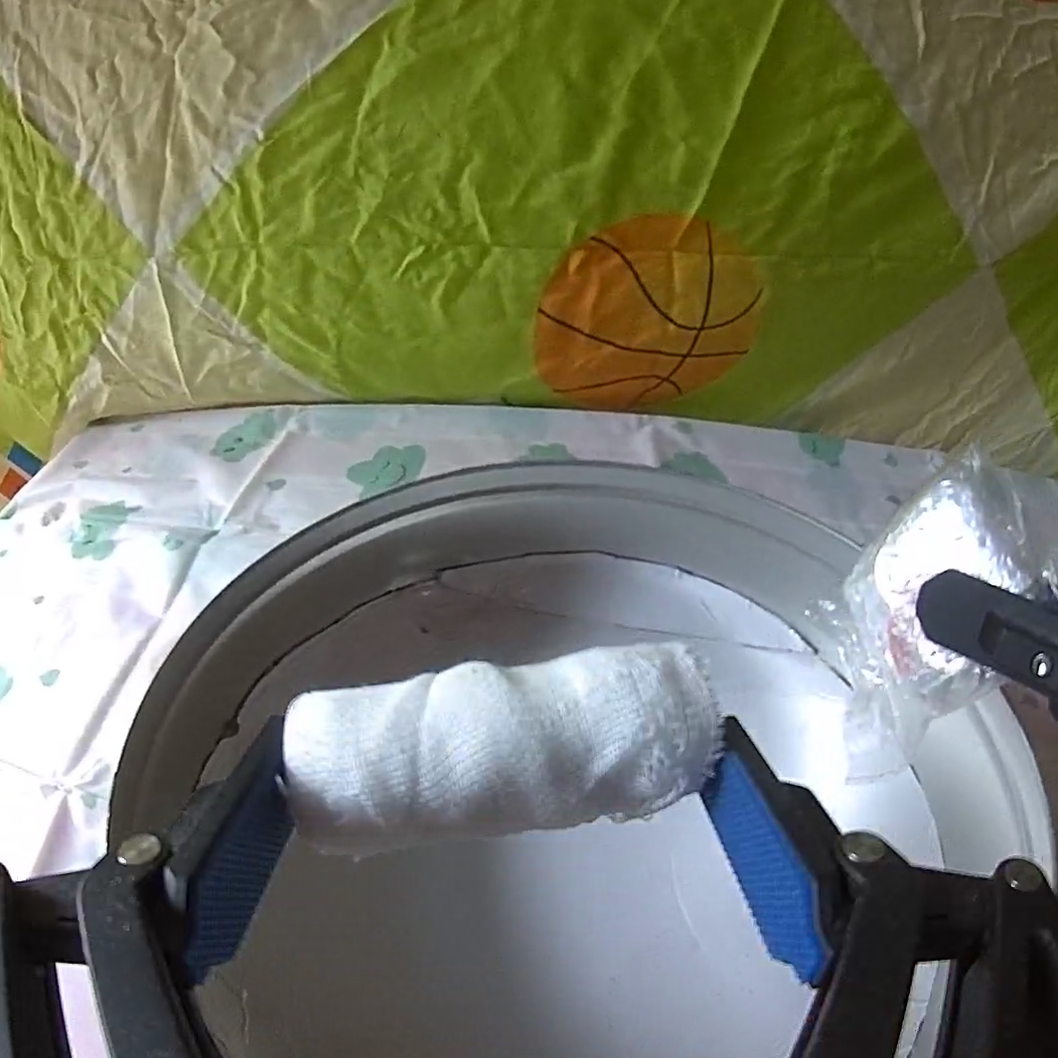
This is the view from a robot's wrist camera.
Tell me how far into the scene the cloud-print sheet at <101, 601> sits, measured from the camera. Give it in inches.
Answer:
Roughly 10.5 in.
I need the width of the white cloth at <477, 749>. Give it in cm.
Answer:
Around 2.8 cm, I'd say.
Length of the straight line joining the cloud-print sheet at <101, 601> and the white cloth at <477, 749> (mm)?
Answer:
Best guess: 272 mm.
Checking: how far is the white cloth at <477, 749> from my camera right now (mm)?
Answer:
Roughly 88 mm from the viewpoint.
